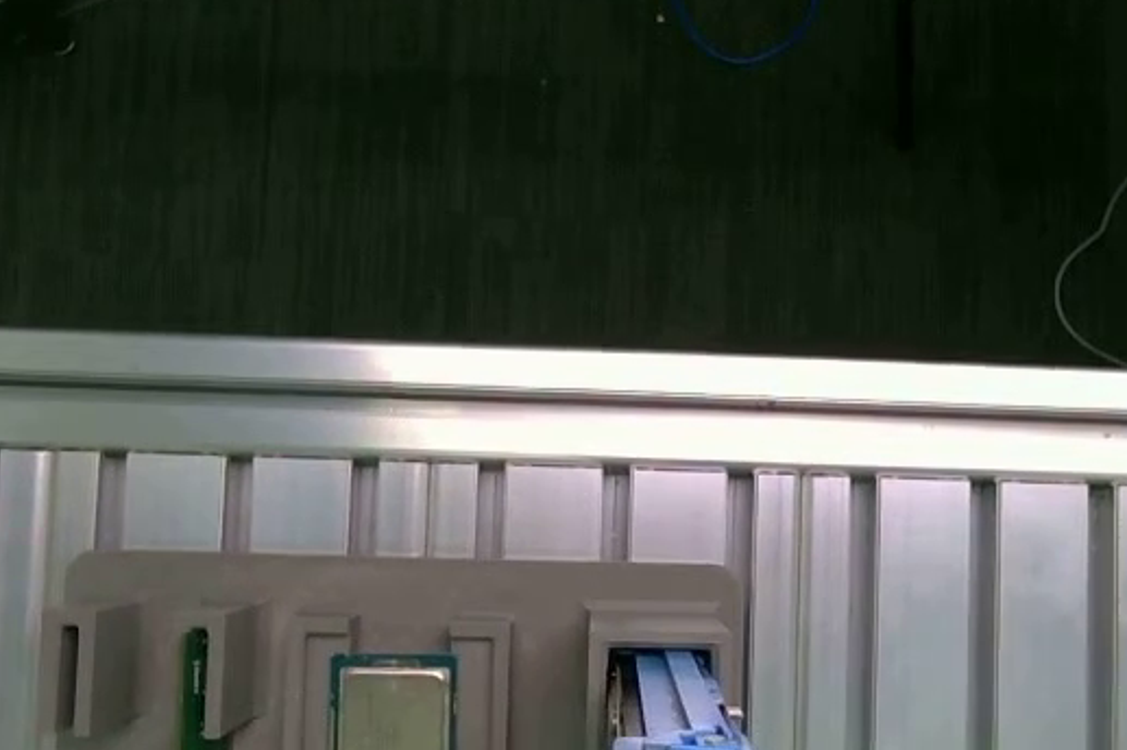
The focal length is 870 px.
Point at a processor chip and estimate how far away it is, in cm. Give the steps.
Pixel: (391, 700)
Endpoints: (332, 718), (452, 718)
Apparent size = 452 − 332 = 120 px
Actual size ≈ 3.4 cm
Depth = focal length × actual size / apparent size = 870 × 3.4 / 120 = 24.6 cm
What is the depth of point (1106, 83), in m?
1.163
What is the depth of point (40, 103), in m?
1.085
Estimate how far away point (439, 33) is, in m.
1.109
